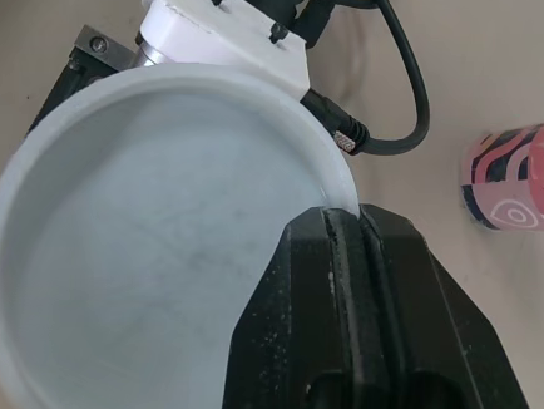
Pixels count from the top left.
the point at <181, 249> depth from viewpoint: 0.108 m
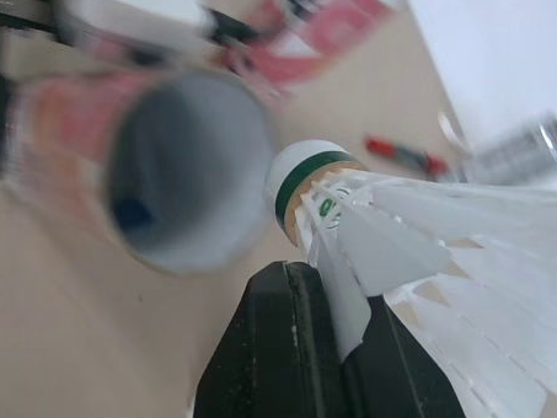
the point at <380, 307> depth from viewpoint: 0.069 m
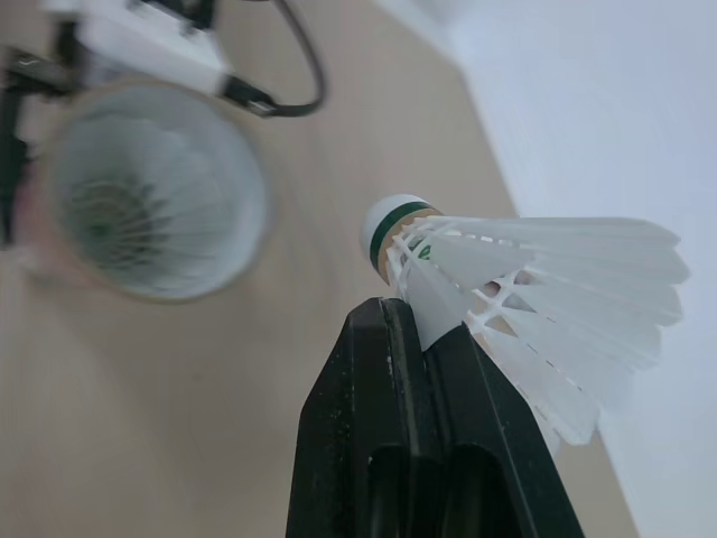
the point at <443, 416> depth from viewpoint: 0.060 m
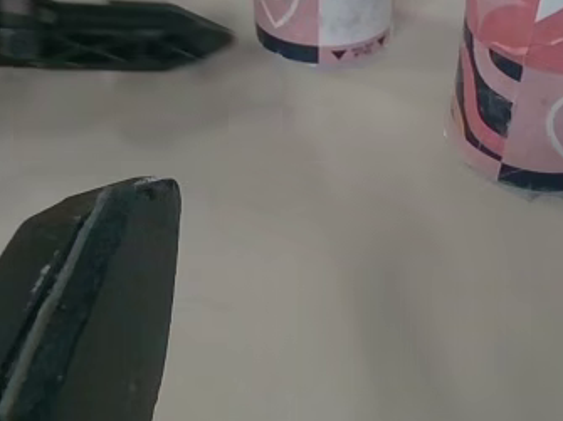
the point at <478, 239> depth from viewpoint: 0.224 m
